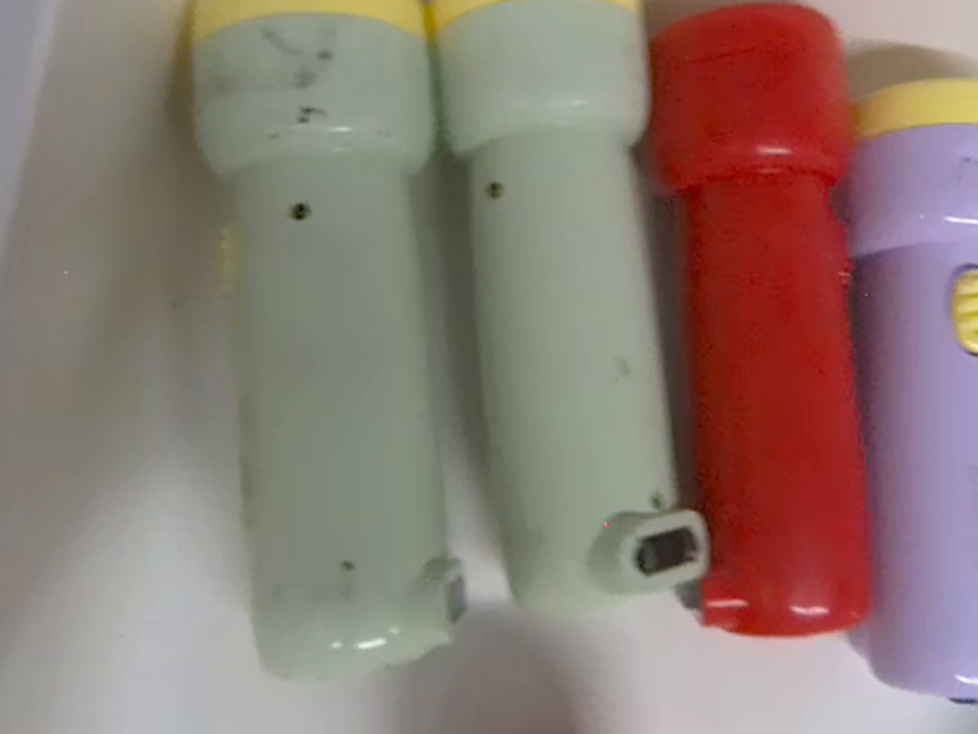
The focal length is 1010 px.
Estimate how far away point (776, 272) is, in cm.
20.8
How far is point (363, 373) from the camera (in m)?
0.182
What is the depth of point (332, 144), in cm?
18.5
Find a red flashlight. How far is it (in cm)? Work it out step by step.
Position in the image: (747, 66)
Endpoints: (687, 326), (848, 313)
Apparent size = sqrt((848 - 687)^2 + (326 - 313)^2) = 162 px
Physical size ≈ 3.4 cm
Distance = focal length * physical size / apparent size = 1010 * 3.4 / 162 = 21.2 cm
